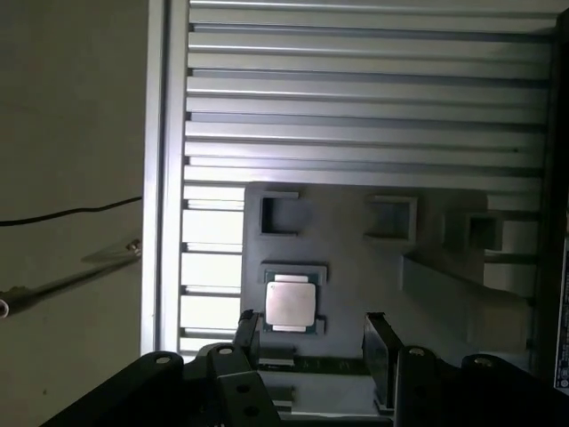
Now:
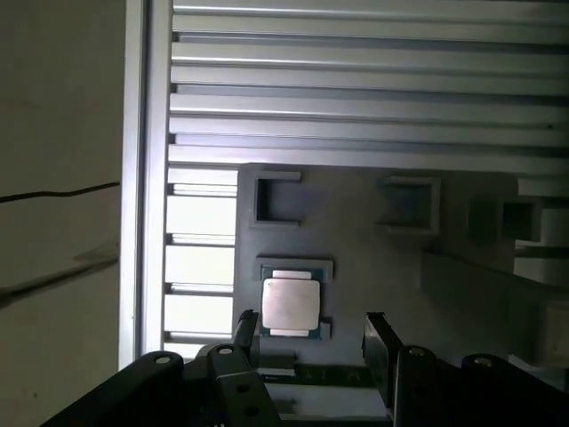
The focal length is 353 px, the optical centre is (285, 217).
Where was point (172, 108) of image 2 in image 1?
[187, 133]
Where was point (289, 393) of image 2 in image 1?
[289, 381]
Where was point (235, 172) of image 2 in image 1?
[242, 189]
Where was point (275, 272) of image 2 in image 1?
[276, 276]
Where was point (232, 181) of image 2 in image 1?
[239, 197]
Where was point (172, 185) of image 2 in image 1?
[187, 200]
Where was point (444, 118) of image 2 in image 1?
[424, 143]
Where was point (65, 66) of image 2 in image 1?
[73, 75]
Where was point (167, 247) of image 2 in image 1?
[183, 254]
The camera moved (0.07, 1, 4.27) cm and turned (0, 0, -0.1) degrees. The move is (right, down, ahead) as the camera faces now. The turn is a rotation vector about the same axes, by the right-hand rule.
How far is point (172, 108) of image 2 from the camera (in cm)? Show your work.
Match in image 1: (187, 133)
Lens distortion: small
Corrected for the turn = (187, 133) rotated by (0, 0, 0.1) degrees = (187, 133)
Shift in y = 133 − 108 = 25 px
Pixels from centre = 133 − 217 = -84 px
Depth = (focal length × move down − pixels from centre × move ahead) ÷ shift = (353 × 1 − (-84) × 4.27) ÷ 25 = (353 − (-358.68)) ÷ 25 = 711.68 ÷ 25 = 28.5 cm
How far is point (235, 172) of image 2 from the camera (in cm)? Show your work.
Match in image 1: (242, 189)
Lens distortion: small
Corrected for the turn = (242, 189) rotated by (0, 0, 0.1) degrees = (242, 189)
Shift in y = 189 − 172 = 17 px
Pixels from centre = 189 − 217 = -28 px
Depth = (focal length × move down − pixels from centre × move ahead) ÷ shift = (353 × 1 − (-28) × 4.27) ÷ 17 = (353 − (-119.56)) ÷ 17 = 472.56 ÷ 17 = 27.8 cm
